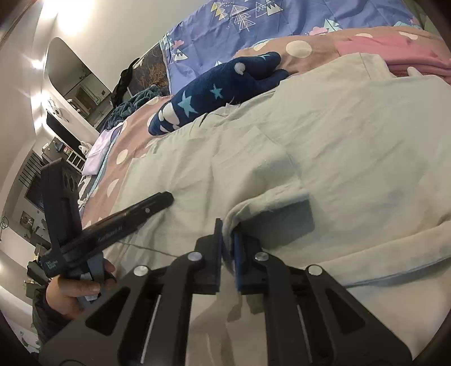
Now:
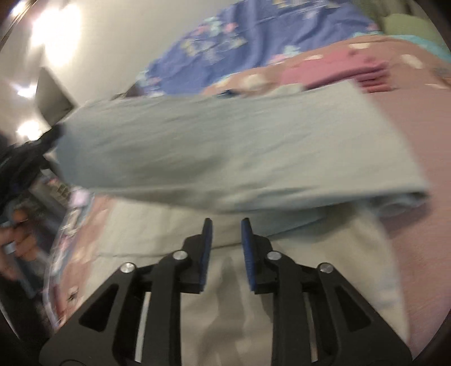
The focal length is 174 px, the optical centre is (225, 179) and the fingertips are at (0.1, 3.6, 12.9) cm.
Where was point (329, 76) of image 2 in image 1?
[395, 58]
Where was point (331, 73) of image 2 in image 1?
[396, 56]
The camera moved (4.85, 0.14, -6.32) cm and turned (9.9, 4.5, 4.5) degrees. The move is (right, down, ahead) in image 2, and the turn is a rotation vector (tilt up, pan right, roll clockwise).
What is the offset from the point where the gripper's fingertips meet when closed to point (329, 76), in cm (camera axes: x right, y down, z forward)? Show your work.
In image 1: (395, 58)
Lens distortion: too large to triangulate
Estimated depth ≈ 17.8 cm
Right of the camera ≈ 14.4 cm
Down from the camera ≈ -14.4 cm
Offset = (right, down, depth) − fingertips = (14.4, -14.4, 17.8) − (0.1, 3.6, 12.9) = (14.3, -18.0, 4.9) cm
Is that point where the fingertips would close? no
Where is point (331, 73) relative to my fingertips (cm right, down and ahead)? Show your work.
In image 1: (396, 56)
Lens distortion: too large to triangulate
Estimated depth ≈ 18.0 cm
Right of the camera ≈ 15.2 cm
Down from the camera ≈ -15.3 cm
Offset = (right, down, depth) − fingertips = (15.2, -15.3, 18.0) − (0.1, 3.6, 12.9) = (15.1, -18.9, 5.1) cm
Is that point where the fingertips would close? no
